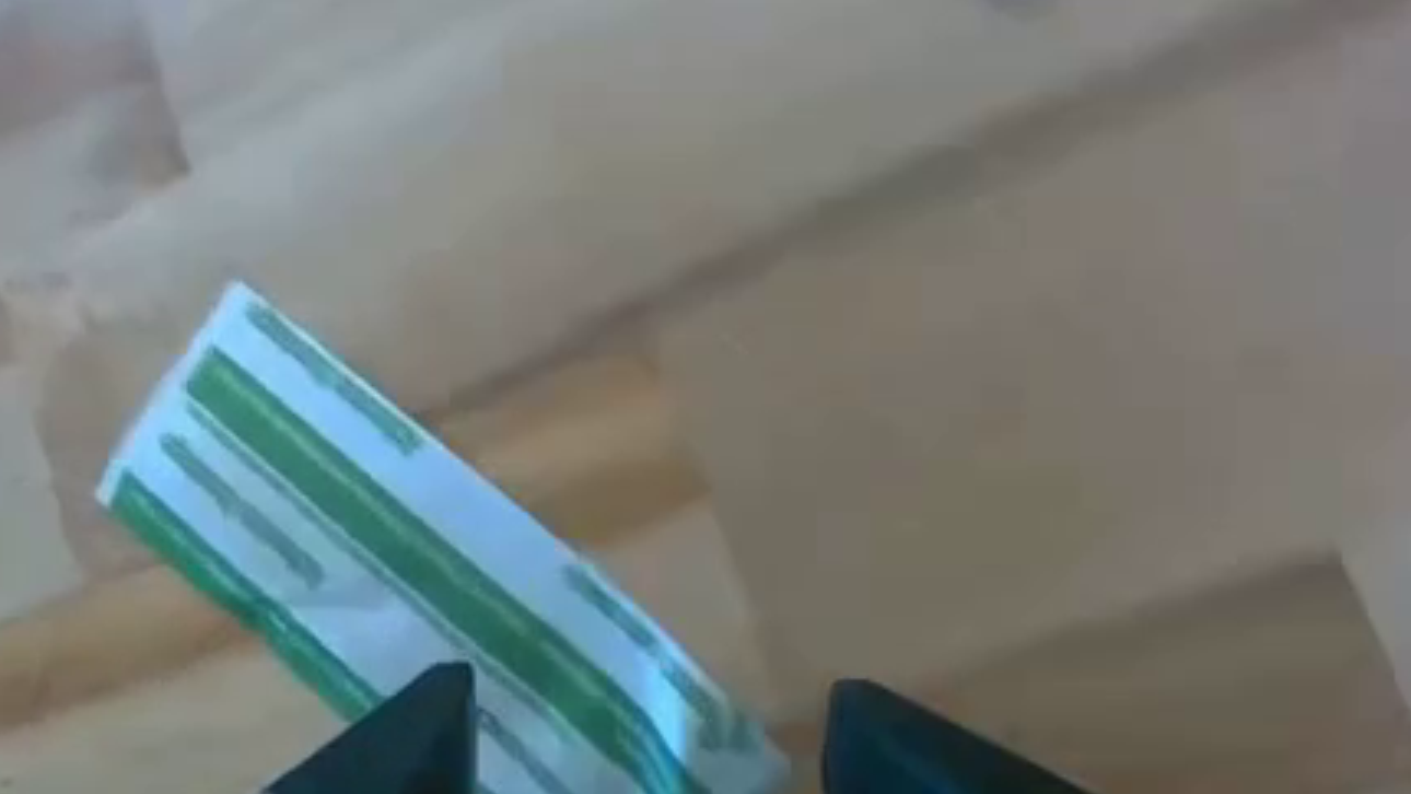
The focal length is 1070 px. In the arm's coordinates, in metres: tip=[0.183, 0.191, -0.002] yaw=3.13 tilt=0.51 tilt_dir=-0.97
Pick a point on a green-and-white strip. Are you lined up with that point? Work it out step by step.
Green-and-white strip: at (441, 628)
Going straight down, the gripper lands at: (665, 718)
Gap right in the picture ≈ -0.026 m
Gap up in the picture ≈ 0.010 m
Picture right, in the arm's axes = (cos(yaw), sin(yaw)) = (cos(3.13), sin(3.13)) = (-1.000, 0.012)
Picture up, in the arm's axes = (-sin(yaw), cos(yaw)) = (-0.012, -1.000)
Move = gap right · picture right + gap up · picture up = -0.026 · (-1.000, 0.012) + 0.010 · (-0.012, -1.000) = (0.026, -0.010) m
New position = tip + move = (0.183, 0.191) + (0.026, -0.010) = (0.209, 0.181) m
Distance to move = √(0.026² + (-0.010)²) = 0.028 m
Lined up (within 0.02 m)? 0.028 ≥ 0.02, so no
